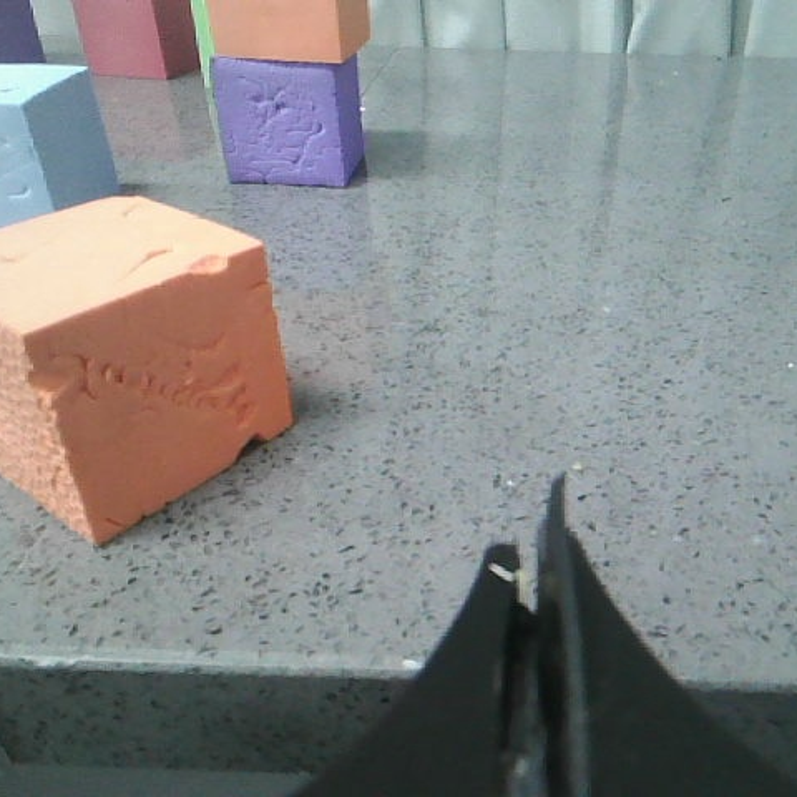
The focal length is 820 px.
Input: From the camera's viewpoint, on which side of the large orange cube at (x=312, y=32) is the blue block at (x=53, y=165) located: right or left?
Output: left
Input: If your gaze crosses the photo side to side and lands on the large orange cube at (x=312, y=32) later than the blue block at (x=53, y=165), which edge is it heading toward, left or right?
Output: right
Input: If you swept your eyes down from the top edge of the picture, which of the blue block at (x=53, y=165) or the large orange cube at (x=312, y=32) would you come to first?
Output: the large orange cube
